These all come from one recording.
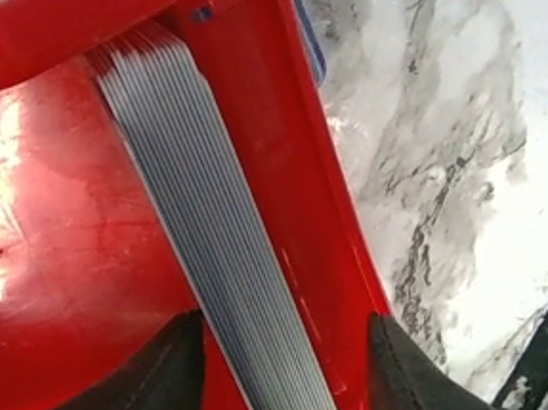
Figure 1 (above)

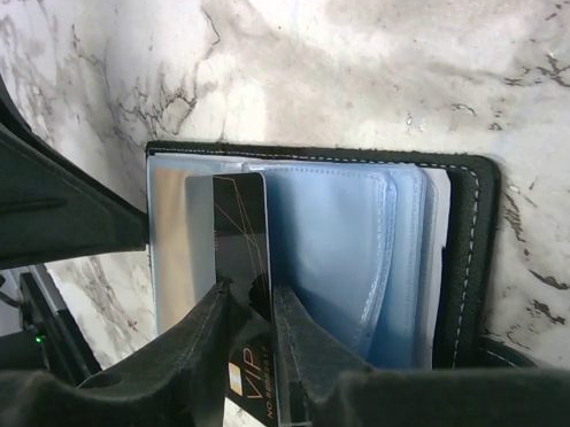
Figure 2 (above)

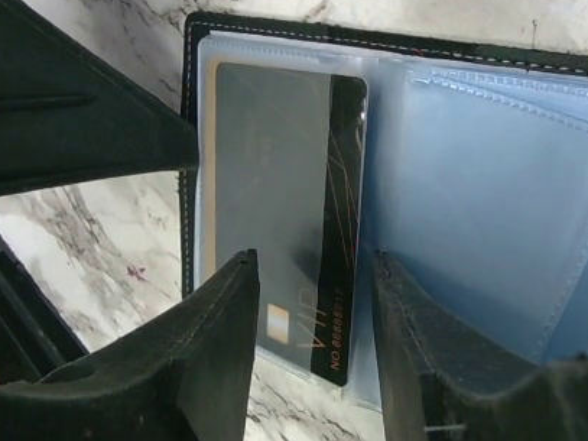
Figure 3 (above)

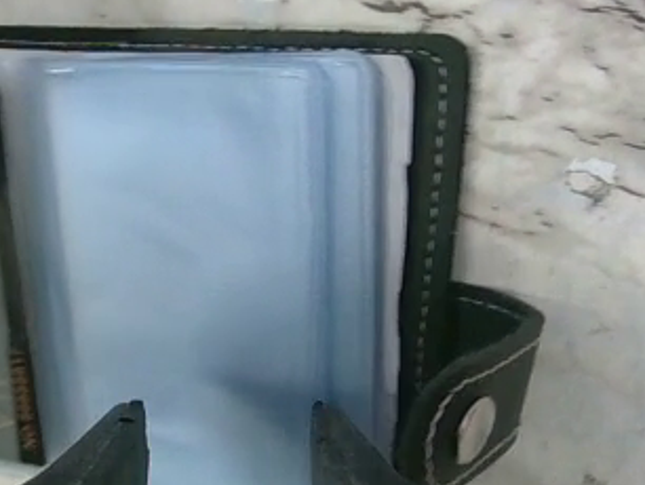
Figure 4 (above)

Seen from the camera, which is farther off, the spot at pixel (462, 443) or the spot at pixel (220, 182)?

the spot at pixel (220, 182)

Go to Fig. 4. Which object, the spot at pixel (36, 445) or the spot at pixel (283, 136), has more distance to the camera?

the spot at pixel (36, 445)

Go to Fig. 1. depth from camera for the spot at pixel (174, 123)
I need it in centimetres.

12.4 centimeters

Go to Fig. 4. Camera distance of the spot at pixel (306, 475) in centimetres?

15.9 centimeters

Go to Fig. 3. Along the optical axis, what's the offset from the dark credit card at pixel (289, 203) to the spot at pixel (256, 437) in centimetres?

6.1 centimeters

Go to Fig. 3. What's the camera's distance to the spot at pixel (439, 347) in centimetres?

8.3 centimeters

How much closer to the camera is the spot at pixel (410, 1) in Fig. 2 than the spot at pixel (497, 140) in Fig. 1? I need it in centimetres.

8.4 centimeters

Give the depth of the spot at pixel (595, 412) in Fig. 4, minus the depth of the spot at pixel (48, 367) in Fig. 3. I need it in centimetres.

-19.3 centimeters

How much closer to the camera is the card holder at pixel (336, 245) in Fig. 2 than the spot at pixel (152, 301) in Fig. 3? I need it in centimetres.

12.1 centimeters

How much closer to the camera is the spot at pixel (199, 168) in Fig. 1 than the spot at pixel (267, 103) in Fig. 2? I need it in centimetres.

2.5 centimeters

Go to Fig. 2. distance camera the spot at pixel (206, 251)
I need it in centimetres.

16.8 centimeters

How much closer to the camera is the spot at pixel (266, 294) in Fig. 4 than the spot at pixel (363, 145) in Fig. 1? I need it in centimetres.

4.3 centimeters

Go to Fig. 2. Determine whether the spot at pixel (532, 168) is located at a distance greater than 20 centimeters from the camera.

no

